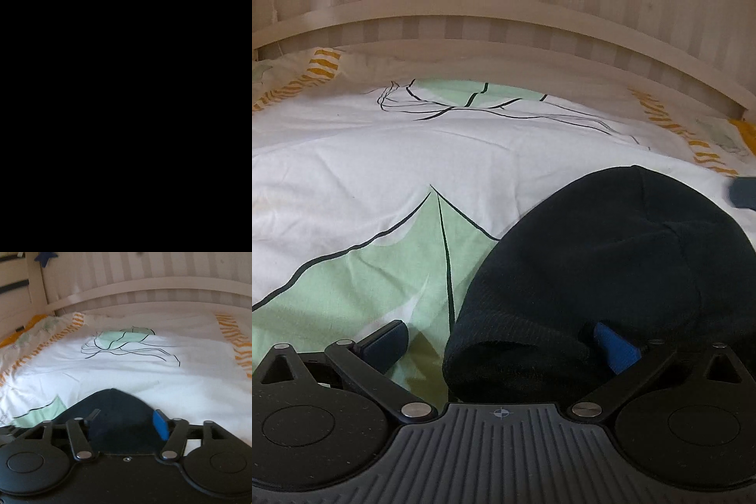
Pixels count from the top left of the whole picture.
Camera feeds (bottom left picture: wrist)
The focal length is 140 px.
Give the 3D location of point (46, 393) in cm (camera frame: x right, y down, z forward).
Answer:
(-18.6, 3.7, 29.9)

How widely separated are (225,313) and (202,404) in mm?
581

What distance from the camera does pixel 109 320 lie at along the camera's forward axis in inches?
27.82

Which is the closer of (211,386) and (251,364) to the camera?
(211,386)

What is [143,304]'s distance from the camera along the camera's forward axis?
696mm

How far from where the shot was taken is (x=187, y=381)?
0.748 ft

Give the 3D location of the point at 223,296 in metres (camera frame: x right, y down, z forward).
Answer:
(0.484, -0.407, 0.513)

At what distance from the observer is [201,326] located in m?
0.45

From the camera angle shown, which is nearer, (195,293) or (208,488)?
(208,488)

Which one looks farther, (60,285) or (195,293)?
(60,285)

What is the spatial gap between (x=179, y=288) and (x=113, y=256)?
425 mm

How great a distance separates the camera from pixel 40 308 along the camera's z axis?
924 mm

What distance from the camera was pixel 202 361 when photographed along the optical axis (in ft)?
0.95

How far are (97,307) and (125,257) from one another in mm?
374

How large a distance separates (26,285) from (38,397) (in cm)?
104.9

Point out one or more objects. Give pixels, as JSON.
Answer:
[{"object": "garment", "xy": [114, 399]}]

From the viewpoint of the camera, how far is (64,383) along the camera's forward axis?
0.994 ft

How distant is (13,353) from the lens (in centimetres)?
54.9
